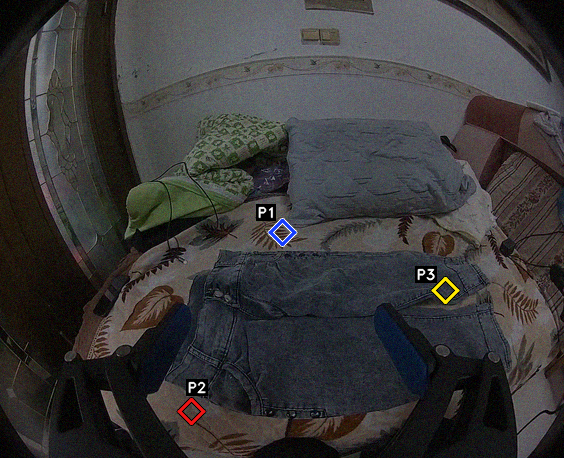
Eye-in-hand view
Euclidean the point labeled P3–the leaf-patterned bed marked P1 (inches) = 18
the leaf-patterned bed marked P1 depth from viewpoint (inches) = 24
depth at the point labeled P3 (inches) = 14
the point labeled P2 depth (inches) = 9
